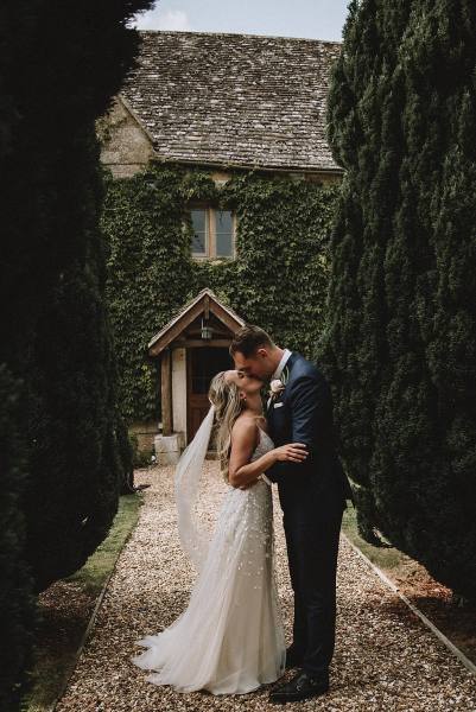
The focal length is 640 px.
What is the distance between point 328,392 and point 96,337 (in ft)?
5.92

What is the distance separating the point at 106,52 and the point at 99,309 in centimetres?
254

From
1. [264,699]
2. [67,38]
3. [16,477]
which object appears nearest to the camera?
[16,477]

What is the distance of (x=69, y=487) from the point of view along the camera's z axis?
4559 millimetres

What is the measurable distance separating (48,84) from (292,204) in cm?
1326

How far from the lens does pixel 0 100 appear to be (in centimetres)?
195

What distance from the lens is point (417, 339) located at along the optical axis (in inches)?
181

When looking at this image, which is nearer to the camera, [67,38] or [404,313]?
[67,38]

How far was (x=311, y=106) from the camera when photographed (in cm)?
1702

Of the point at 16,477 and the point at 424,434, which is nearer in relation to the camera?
the point at 16,477

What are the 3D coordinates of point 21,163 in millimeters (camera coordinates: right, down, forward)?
(-754, -673, 2238)

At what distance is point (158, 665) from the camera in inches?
166

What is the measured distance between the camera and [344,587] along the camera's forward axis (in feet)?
19.7

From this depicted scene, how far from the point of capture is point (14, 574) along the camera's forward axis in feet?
7.29

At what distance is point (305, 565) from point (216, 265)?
1179 cm

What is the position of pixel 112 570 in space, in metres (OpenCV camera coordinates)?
(-1.31, 2.23, 6.68)

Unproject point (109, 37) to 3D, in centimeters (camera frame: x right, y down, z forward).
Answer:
(-54, -134, 269)

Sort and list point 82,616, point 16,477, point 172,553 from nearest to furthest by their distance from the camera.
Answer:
1. point 16,477
2. point 82,616
3. point 172,553

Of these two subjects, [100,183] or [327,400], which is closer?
[327,400]

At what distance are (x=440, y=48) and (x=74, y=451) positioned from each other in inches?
149

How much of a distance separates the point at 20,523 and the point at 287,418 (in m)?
2.13

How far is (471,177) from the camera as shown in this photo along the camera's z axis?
13.5ft

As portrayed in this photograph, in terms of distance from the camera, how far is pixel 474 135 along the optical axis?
13.6 ft
